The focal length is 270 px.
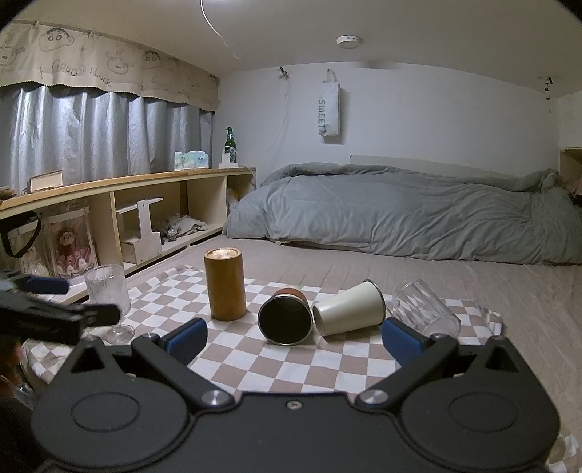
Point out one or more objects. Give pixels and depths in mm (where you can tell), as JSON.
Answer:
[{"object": "tall wooden cylinder cup", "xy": [224, 283], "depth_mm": 461}, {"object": "clear ribbed glass", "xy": [426, 309]}, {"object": "wooden shelf", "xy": [108, 203], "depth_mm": 660}, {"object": "cream cup", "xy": [349, 313], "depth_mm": 422}, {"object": "stemmed ribbed glass", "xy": [108, 296]}]

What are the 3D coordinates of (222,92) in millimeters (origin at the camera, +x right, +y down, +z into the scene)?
(-498, -1061, 1524)

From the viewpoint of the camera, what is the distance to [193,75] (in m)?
1.263

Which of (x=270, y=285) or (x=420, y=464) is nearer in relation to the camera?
(x=420, y=464)

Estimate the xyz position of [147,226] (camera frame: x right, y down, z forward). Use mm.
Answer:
(-509, -90, 815)

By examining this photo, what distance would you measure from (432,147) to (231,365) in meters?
1.475

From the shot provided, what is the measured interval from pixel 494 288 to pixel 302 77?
4.797 feet

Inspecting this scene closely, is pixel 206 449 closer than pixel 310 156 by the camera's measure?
Yes

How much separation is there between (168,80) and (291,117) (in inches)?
29.33

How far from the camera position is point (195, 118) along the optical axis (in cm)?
140.3

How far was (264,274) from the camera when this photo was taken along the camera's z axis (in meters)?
0.878

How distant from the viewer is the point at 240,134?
5.147 feet

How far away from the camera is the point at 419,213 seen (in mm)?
1101

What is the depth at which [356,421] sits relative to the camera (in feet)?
0.158

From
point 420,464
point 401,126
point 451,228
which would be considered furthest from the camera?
point 401,126

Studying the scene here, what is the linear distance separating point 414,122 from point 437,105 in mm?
191

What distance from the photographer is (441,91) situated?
117.9 centimetres

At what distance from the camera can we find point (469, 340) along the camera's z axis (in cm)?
38.7
